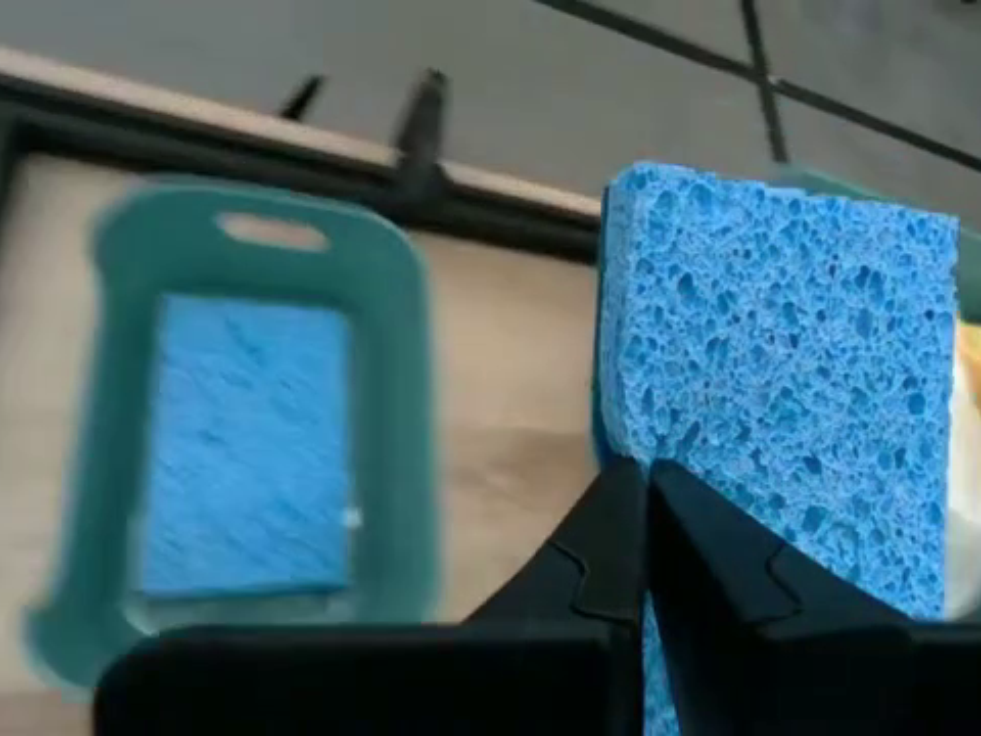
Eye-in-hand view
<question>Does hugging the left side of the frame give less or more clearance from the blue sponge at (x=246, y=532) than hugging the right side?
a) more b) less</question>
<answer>b</answer>
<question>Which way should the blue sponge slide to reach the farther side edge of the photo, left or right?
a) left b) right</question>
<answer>b</answer>
